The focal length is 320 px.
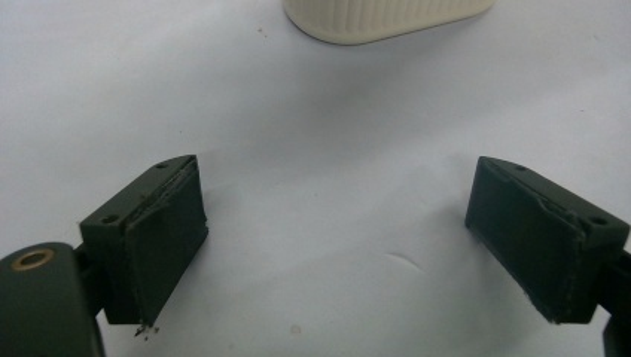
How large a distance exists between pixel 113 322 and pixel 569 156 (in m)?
0.14

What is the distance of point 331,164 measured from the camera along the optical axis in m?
0.11

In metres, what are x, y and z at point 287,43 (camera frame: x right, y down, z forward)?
(-0.011, -0.055, 0.132)

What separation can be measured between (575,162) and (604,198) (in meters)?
0.01

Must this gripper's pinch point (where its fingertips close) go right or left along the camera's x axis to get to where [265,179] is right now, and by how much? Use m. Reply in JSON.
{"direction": "left", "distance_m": 0.026}

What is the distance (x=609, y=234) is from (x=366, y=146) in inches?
2.68

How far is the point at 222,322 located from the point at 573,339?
95mm

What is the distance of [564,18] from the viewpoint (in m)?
0.14

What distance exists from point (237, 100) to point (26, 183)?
0.07 m

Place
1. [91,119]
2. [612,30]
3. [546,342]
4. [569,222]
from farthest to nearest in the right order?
1. [612,30]
2. [91,119]
3. [546,342]
4. [569,222]

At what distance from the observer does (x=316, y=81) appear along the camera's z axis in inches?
4.90

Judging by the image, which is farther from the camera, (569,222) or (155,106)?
(155,106)

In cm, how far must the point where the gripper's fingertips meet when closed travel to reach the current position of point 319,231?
2.0

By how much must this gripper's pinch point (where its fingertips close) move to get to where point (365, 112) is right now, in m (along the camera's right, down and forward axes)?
(0.008, -0.026, 0.007)

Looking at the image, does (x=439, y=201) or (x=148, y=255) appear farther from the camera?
(x=439, y=201)

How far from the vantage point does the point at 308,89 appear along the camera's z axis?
12.3 centimetres

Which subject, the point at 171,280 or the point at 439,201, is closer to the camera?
the point at 171,280

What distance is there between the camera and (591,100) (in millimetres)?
122

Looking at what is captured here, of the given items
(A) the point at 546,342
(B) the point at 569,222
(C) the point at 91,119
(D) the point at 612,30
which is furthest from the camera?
(D) the point at 612,30

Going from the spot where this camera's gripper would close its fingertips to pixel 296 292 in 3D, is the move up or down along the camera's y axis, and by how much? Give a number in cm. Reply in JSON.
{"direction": "down", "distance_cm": 3.1}

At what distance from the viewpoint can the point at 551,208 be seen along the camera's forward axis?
6.8cm

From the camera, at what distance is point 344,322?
9.0 centimetres

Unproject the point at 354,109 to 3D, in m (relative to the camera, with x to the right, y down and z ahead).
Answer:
(0.014, -0.026, 0.119)

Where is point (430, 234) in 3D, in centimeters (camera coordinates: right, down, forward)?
(3.6, 1.7, 10.1)

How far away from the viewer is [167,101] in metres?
0.12

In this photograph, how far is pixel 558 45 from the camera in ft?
0.44

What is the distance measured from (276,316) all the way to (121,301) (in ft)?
0.14
